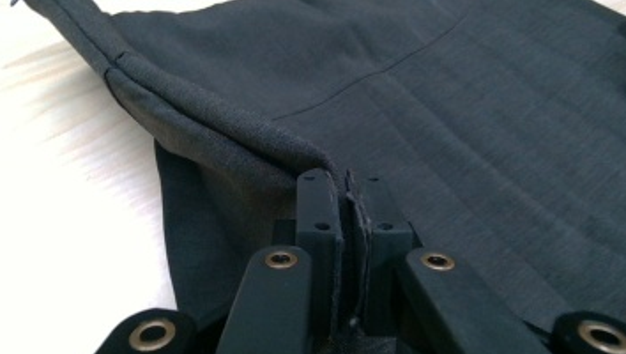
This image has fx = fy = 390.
<question>The spot at (66, 248) or the spot at (621, 124): which one is nearer the camera? Answer in a sentence.</question>
<answer>For the spot at (66, 248) versus the spot at (621, 124), closer to the camera is the spot at (66, 248).</answer>
<question>Depth estimate for the skirt at pixel (464, 103), please. Answer in a sentence.</question>
<answer>Looking through the camera, the skirt at pixel (464, 103) is about 26.3 centimeters away.</answer>
<question>In this picture, how far from the camera is the spot at (59, 46)? Answer in a sentence.</question>
<answer>In camera coordinates, the spot at (59, 46) has a depth of 25.2 centimeters.</answer>
